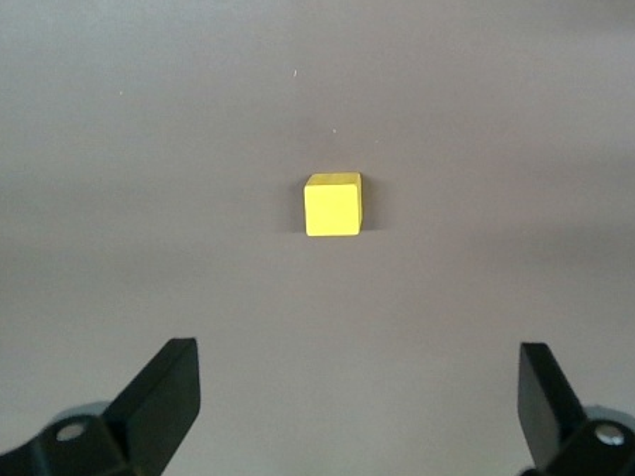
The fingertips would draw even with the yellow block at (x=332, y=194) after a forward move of 34.2 centimeters.
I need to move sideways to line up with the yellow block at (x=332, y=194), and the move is 4.8 centimeters to the left.
